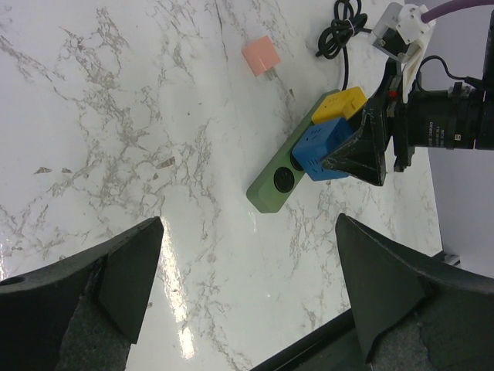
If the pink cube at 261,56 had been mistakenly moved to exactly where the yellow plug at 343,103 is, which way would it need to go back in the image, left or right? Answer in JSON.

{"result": "left"}

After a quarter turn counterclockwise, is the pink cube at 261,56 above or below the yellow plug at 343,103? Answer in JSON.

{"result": "below"}

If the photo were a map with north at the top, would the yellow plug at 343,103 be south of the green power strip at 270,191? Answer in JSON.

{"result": "no"}

